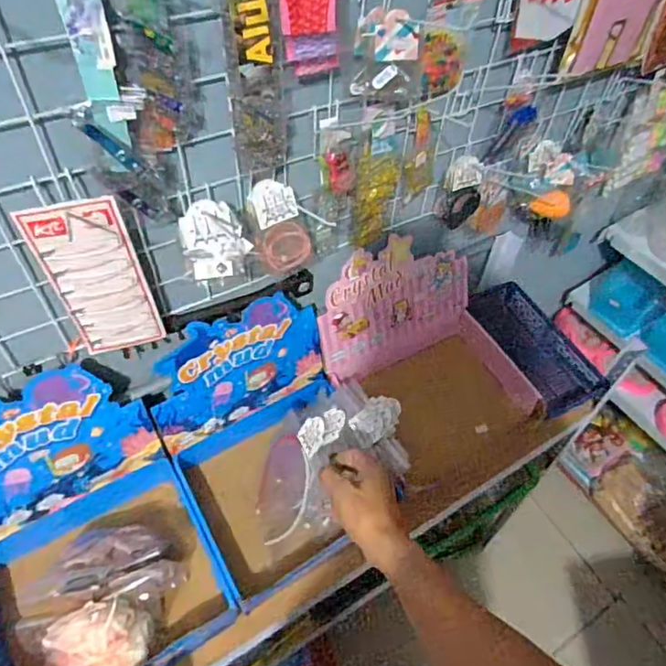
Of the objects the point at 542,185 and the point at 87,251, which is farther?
the point at 542,185

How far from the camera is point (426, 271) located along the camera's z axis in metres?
0.853

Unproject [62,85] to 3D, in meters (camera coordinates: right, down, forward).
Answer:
(-0.218, -0.202, 0.448)

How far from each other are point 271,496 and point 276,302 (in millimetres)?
279

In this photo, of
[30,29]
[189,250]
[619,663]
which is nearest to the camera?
[30,29]

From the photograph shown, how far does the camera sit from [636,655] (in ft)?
4.410

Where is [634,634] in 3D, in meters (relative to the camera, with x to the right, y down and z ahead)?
(0.761, 0.758, 1.359)

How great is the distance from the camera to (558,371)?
0.935m

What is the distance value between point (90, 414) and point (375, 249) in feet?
1.392

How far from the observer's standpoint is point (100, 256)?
54.4cm

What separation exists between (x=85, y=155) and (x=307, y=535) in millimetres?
528

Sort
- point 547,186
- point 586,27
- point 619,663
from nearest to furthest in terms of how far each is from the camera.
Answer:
point 586,27
point 547,186
point 619,663

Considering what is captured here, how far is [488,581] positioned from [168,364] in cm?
125.9

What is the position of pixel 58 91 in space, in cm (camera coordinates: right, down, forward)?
(-22.2, -19.7, 44.9)

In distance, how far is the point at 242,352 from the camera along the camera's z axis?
28.14 inches

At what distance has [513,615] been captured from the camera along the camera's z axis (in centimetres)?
147.6

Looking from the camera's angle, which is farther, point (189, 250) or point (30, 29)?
point (189, 250)

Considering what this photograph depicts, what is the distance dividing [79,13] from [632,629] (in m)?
1.669

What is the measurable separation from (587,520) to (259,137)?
140.5cm

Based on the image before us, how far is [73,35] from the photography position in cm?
40.0

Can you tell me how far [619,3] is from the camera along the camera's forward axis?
617 mm

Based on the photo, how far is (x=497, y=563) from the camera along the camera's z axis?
5.030 ft

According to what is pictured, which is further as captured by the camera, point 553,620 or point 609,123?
point 553,620
